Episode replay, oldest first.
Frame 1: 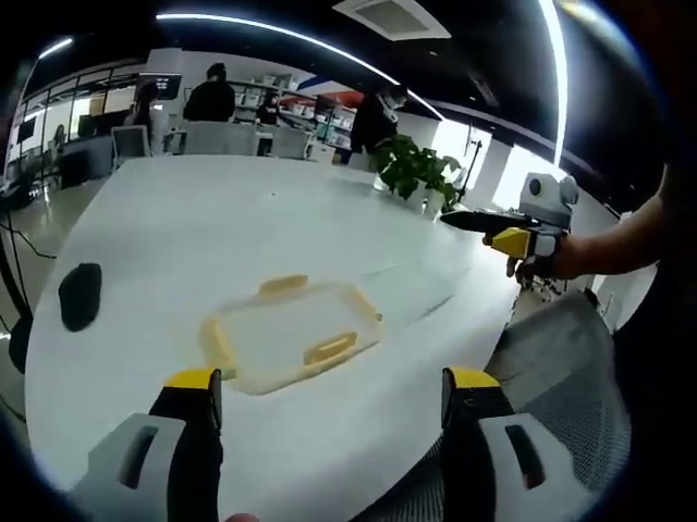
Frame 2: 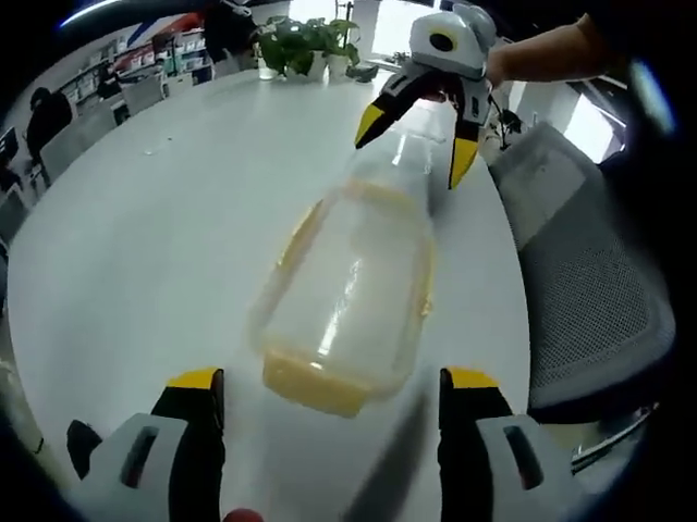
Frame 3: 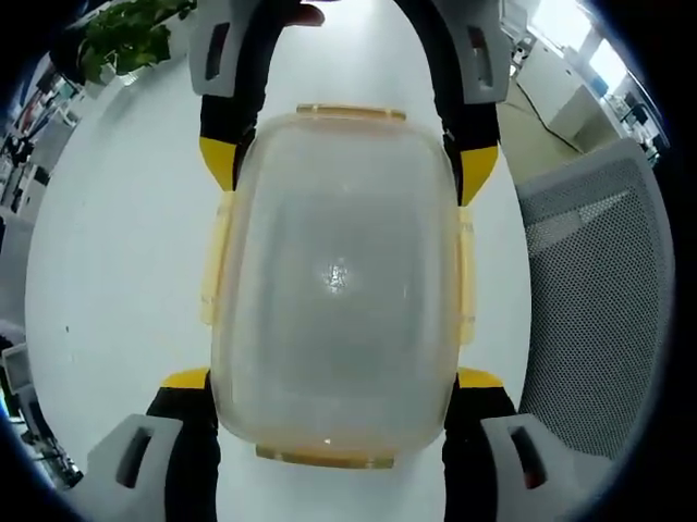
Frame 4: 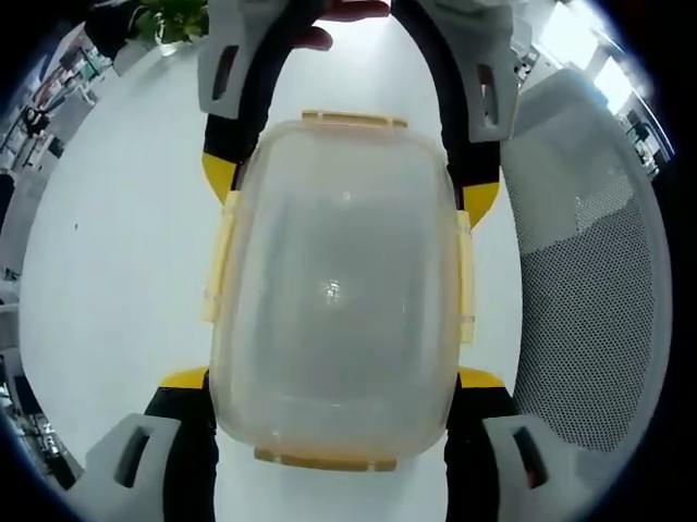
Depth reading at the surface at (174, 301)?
~0.158 m
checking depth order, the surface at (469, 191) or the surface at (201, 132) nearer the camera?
the surface at (469, 191)
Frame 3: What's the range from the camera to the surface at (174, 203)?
~0.179 m
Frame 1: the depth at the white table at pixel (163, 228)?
~0.310 m
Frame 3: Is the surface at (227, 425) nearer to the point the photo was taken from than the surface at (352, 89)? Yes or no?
yes
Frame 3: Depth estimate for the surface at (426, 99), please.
~0.203 m
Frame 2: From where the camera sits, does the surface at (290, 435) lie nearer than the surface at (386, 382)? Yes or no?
yes
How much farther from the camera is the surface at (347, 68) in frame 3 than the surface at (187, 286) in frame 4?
0.054 m
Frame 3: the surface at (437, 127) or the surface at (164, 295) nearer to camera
the surface at (164, 295)
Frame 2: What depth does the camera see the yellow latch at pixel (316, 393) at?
~0.123 m
